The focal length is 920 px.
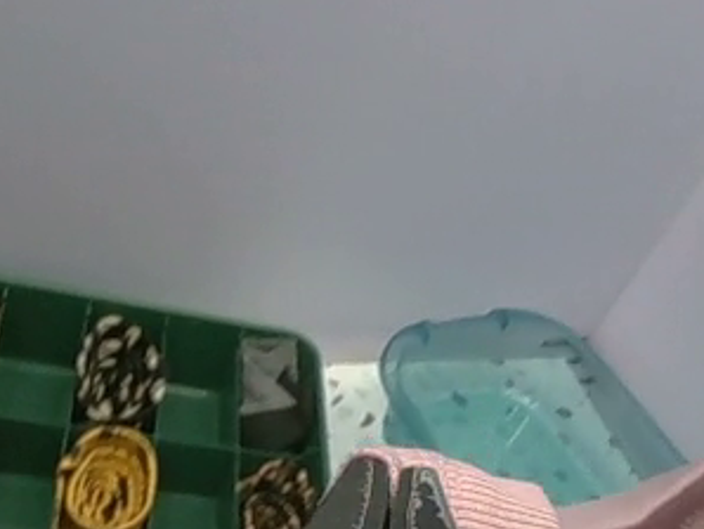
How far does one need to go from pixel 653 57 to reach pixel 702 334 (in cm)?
30.2

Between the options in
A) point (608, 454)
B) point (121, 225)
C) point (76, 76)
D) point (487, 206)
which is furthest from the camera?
point (608, 454)

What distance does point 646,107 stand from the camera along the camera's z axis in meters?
0.816

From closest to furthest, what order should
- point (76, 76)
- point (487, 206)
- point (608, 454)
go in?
point (76, 76) < point (487, 206) < point (608, 454)

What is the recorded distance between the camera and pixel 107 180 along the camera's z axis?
0.688 metres

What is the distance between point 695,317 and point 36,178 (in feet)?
2.091

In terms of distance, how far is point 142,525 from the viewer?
61.8 centimetres

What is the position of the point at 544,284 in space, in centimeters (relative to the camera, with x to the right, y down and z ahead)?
(20.2, 2.1, 95.3)

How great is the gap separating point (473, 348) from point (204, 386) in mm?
269

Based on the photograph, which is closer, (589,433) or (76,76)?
(76,76)

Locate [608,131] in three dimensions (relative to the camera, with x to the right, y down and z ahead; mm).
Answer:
(232, -120, 822)

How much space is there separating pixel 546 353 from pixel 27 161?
55.6 centimetres

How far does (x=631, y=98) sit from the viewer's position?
803 millimetres

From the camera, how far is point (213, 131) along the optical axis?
27.08 inches

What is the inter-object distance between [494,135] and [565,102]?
0.221ft

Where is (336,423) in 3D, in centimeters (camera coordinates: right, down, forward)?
(-1.2, 14.3, 82.3)

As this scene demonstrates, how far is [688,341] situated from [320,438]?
0.447 m

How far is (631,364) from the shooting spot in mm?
1001

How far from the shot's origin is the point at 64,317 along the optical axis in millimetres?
733

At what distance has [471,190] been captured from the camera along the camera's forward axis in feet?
2.680

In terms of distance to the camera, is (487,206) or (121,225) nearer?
(121,225)

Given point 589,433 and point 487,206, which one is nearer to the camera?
point 487,206

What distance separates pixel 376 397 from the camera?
0.861m
